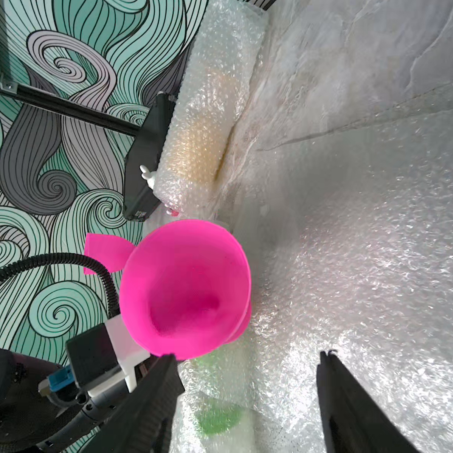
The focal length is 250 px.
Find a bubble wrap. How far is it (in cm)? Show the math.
Pixel: (216, 83)
Edges: (178, 97), (239, 115)
Size in pixels = sqrt((239 - 178)**2 + (115 - 97)**2) = 64 px
Real size ~ 10.0 cm
Distance from the camera = focal length * real size / size in pixels = 250 * 10.0 / 64 = 39.1 cm
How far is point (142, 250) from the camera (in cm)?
19.6
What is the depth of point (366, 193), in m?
0.24
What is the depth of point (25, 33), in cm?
52.4
